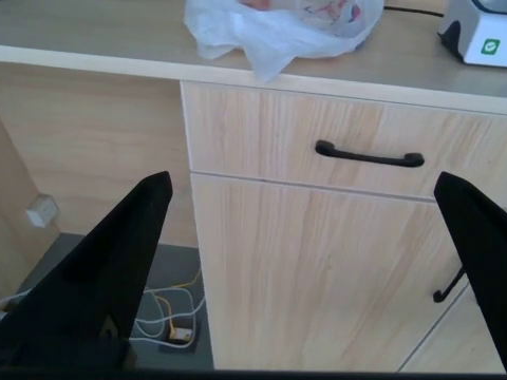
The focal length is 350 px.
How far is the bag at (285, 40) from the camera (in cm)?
39.6
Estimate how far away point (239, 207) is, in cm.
52.7
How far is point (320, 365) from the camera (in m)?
0.86
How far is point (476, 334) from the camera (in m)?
0.70
